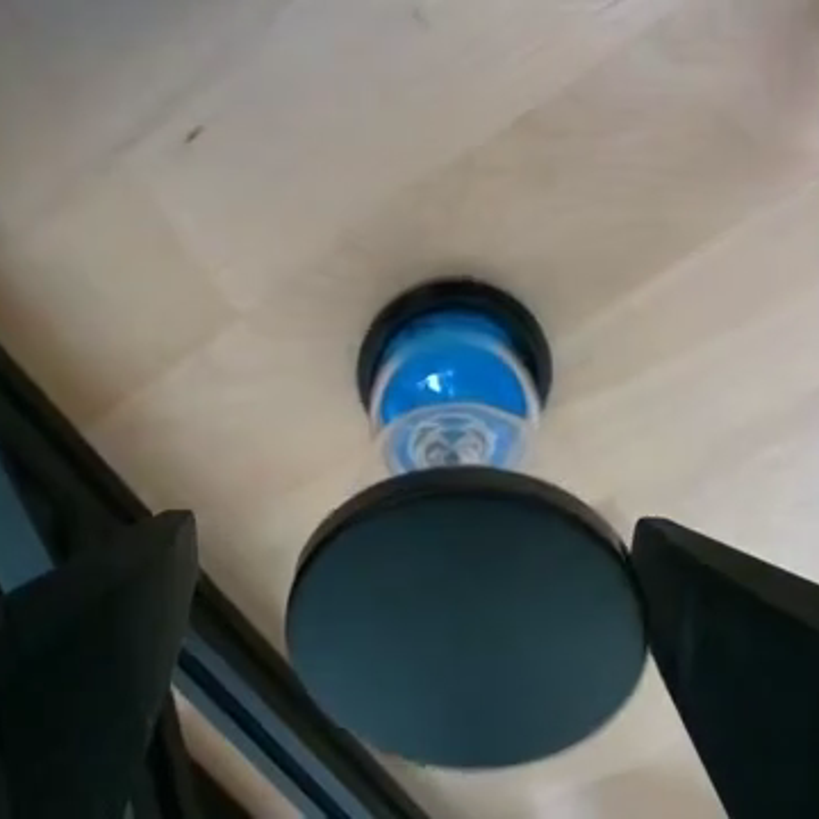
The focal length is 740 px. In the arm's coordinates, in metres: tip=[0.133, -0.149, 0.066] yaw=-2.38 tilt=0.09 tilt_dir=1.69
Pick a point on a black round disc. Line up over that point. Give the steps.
Black round disc: at (462, 624)
Spot straight below the gripper: (409, 545)
Offset right in the picture ≈ 0.006 m
Offset up in the picture ≈ 0.003 m
Picture right, in the arm's axes = (cos(yaw), sin(yaw)) = (cos(-2.38), sin(-2.38)) = (-0.724, -0.690)
Picture up, in the arm's axes = (-sin(yaw), cos(yaw)) = (0.690, -0.724)
Move = offset right × picture right + offset up × picture up = 0.006 × (-0.724, -0.690) + 0.003 × (0.690, -0.724) = (-0.002, -0.006) m
New position = tip + move = (0.133, -0.149) + (-0.002, -0.006) = (0.131, -0.155) m
Length of the move = √((-0.002)² + (-0.006)²) = 0.006 m
Lined up already (within 0.02 m)? 0.006 < 0.02, so yes
